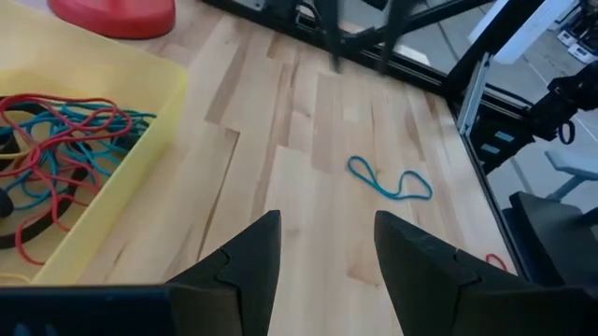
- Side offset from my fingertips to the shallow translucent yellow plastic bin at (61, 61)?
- 24.6 centimetres to the left
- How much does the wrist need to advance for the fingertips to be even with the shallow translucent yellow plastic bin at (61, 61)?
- approx. 21.4 centimetres
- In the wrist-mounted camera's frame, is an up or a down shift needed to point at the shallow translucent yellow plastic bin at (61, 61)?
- up
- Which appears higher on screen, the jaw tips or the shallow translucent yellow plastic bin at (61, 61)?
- the shallow translucent yellow plastic bin at (61, 61)
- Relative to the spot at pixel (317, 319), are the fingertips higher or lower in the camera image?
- higher
